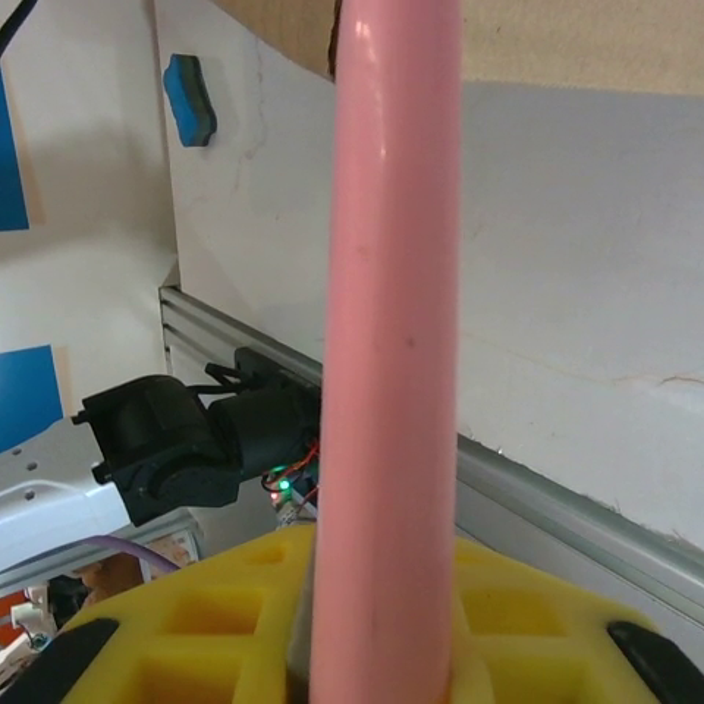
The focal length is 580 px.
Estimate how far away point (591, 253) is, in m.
0.228
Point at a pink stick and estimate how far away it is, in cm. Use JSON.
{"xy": [382, 634], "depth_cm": 5.4}
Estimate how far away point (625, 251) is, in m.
0.216
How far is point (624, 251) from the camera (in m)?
0.217
